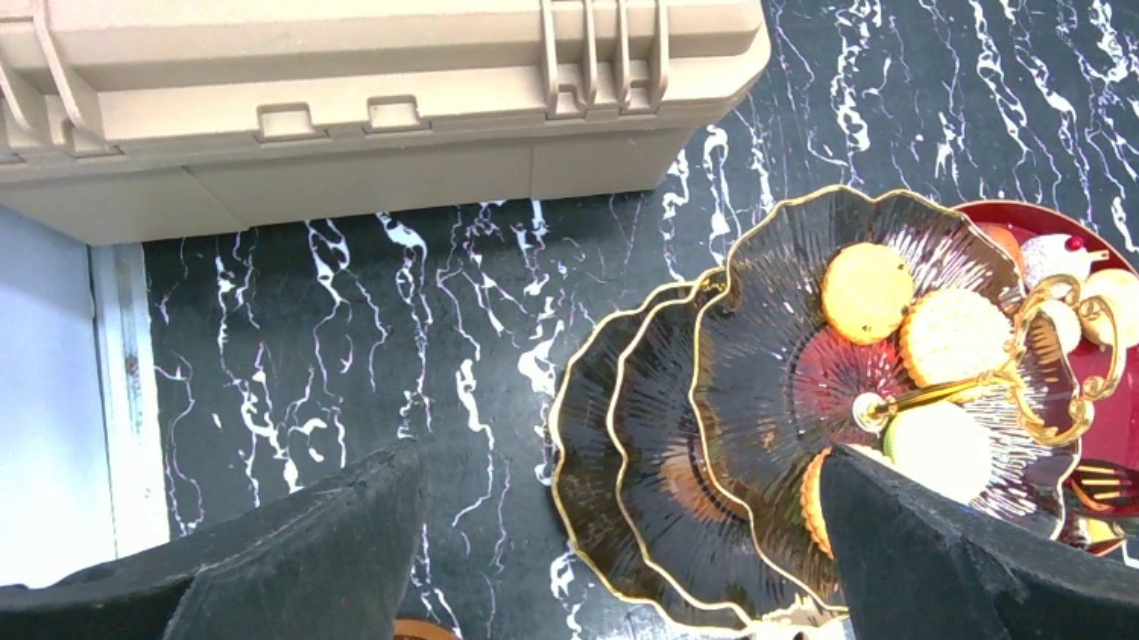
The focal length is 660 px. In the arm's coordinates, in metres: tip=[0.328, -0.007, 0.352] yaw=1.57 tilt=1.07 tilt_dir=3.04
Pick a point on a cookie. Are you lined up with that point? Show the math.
Cookie: pixel (869, 288)
Where the gripper would land if it went straight down: (538, 480)
Offset right in the image ≈ 0.120 m
Offset up in the image ≈ 0.074 m
Image right, in the arm's axes = (cos(yaw), sin(yaw)) = (cos(1.57), sin(1.57)) = (0.001, 1.000)
Image up, in the arm's axes = (-sin(yaw), cos(yaw)) = (-1.000, 0.001)
Move = offset right × image right + offset up × image up = 0.120 × (0.001, 1.000) + 0.074 × (-1.000, 0.001) = (-0.074, 0.120) m
New position = tip + move = (0.328, -0.007) + (-0.074, 0.120) = (0.254, 0.113) m
Distance to move = √((-0.074)² + 0.120²) = 0.141 m
Lined up (within 0.02 m)? 0.141 ≥ 0.02, so no
